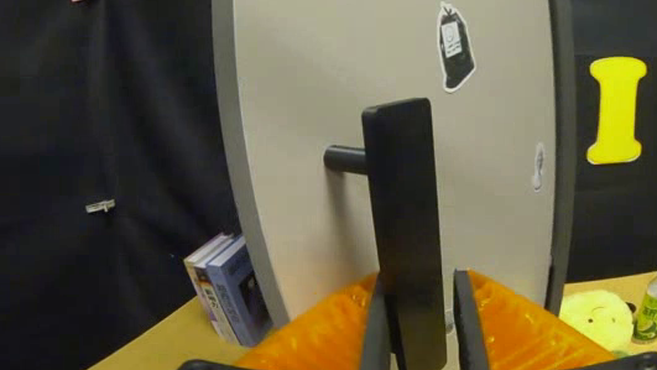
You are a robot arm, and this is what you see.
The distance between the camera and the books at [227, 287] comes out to 71.5 centimetres.
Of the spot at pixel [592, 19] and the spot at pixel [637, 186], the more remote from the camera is the spot at pixel [637, 186].
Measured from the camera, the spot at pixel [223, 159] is 107.4 centimetres away.
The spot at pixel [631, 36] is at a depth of 70.4 centimetres.
